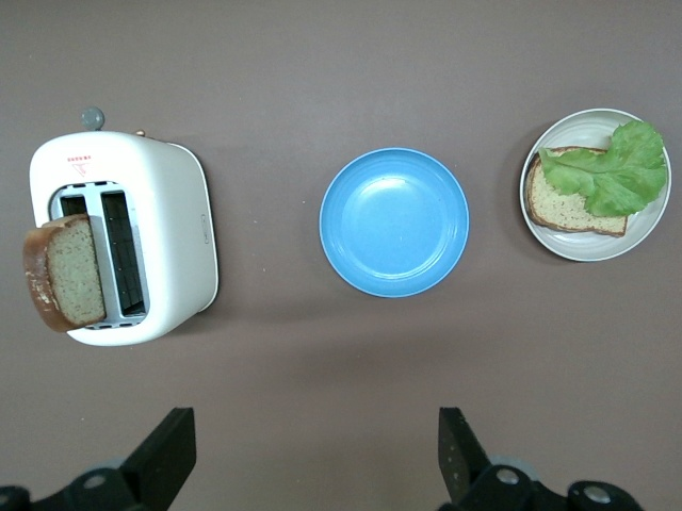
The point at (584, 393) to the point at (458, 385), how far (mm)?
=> They're about 187 millimetres apart.
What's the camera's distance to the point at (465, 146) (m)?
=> About 0.557 metres from the camera.
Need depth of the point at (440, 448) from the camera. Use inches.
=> It's about 5.7 inches away.
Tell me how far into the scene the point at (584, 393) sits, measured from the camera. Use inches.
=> Looks like 23.8 inches.
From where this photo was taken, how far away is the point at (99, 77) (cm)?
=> I'd estimate 54.7 centimetres.
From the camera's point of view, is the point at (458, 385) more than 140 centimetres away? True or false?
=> False
